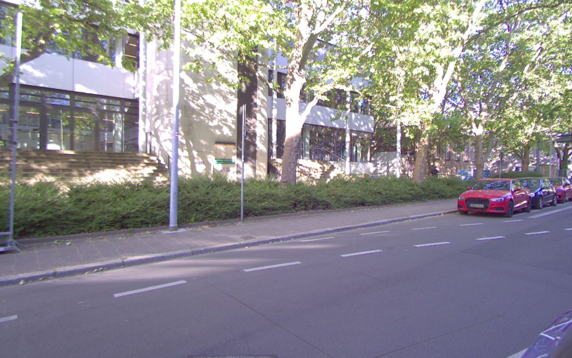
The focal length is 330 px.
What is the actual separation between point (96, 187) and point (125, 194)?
677mm

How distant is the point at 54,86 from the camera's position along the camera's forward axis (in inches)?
670

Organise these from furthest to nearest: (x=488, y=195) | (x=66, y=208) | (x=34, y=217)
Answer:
(x=488, y=195), (x=66, y=208), (x=34, y=217)

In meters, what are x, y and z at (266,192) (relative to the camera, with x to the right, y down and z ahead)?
(-0.64, 0.44, 10.70)

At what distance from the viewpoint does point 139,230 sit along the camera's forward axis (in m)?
7.68

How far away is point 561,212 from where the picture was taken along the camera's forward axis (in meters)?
13.0

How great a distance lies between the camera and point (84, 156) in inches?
560

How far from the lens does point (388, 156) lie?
43585mm

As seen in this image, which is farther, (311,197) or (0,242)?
(311,197)

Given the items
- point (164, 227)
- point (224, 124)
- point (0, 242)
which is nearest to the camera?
point (0, 242)

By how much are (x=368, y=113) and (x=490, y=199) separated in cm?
2519

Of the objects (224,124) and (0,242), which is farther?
(224,124)

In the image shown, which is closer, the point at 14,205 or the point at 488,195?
the point at 14,205

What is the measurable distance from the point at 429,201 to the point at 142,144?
14.3m

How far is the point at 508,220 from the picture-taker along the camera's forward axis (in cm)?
1096

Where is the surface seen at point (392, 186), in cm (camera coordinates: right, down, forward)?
(498, 35, 1533)

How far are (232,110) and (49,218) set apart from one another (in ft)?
41.1

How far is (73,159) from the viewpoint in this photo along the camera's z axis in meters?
13.7

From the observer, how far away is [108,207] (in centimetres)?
752

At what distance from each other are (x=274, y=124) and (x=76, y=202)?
1460 centimetres

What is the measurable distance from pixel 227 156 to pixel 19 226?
12.1m

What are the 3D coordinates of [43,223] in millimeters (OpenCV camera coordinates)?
(-4864, 851, 6623)

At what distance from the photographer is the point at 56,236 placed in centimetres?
667
